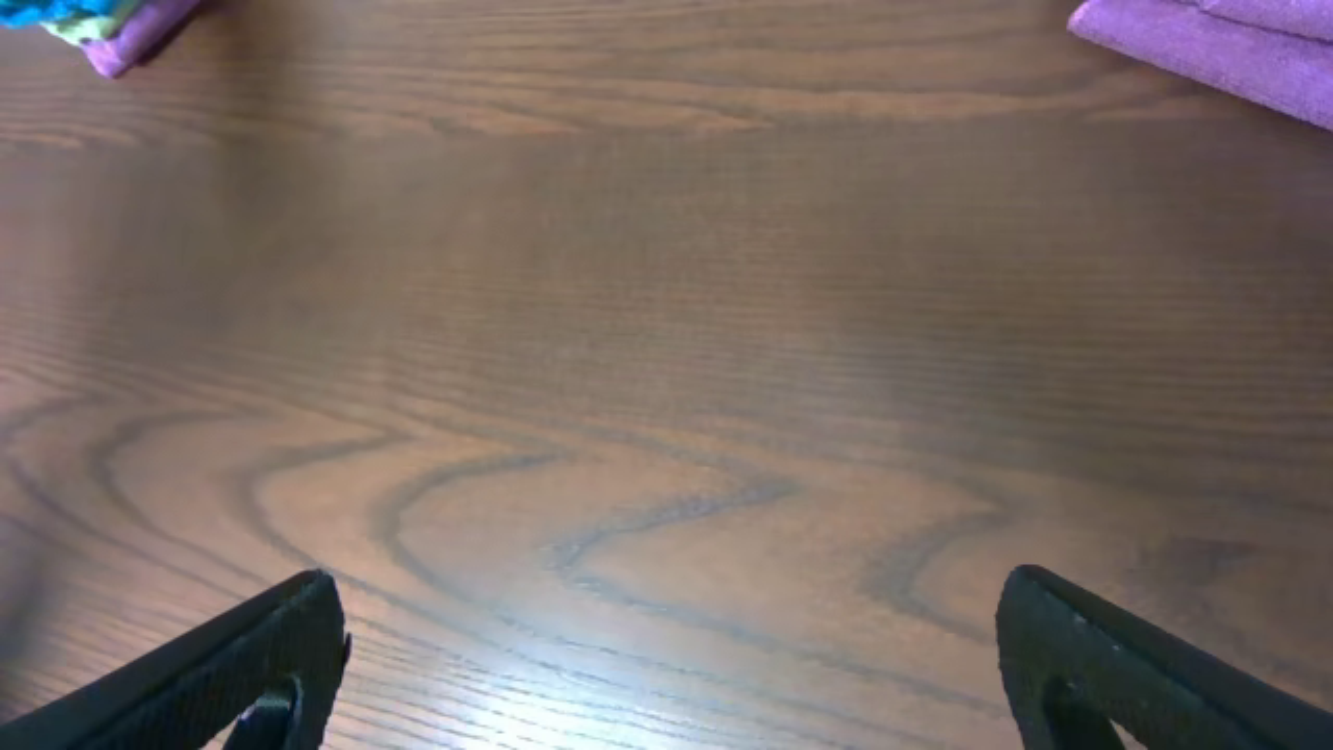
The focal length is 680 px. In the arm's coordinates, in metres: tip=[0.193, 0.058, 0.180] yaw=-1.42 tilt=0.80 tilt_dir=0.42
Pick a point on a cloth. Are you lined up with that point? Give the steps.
Cloth: pixel (1271, 65)
Spot straight below the gripper: (791, 614)
Offset right in the image ≈ 0.201 m
Offset up in the image ≈ 0.204 m
Image right, in the arm's axes = (cos(yaw), sin(yaw)) = (cos(-1.42), sin(-1.42)) = (0.150, -0.989)
Image up, in the arm's axes = (-sin(yaw), cos(yaw)) = (0.989, 0.150)
Move = offset right * image right + offset up * image up = 0.201 * (0.150, -0.989) + 0.204 * (0.989, 0.150) = (0.232, -0.168) m
Target = tip + move = (0.193, 0.058) + (0.232, -0.168) = (0.425, -0.110) m
Length of the move = sqrt(0.232^2 + (-0.168)^2) = 0.286 m
Lined up (within 0.02 m)? 0.286 >= 0.02, so no
